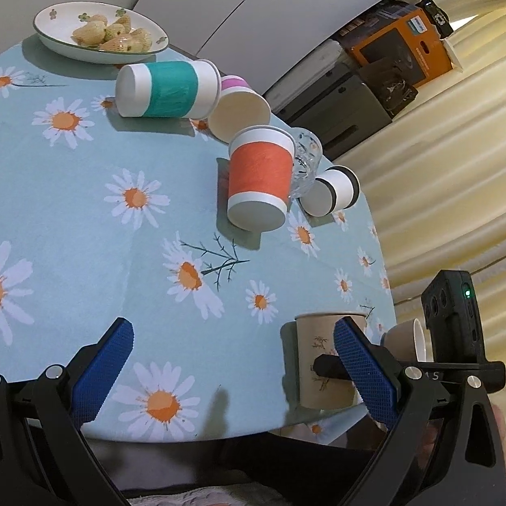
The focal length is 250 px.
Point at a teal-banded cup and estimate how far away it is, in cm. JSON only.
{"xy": [171, 89], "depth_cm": 19.1}
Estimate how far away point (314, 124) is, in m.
1.066
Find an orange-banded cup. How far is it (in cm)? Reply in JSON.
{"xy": [262, 152], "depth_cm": 22.3}
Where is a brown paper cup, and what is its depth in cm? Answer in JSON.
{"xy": [318, 392], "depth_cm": 18.2}
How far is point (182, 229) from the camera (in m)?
0.205
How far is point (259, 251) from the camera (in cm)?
25.5
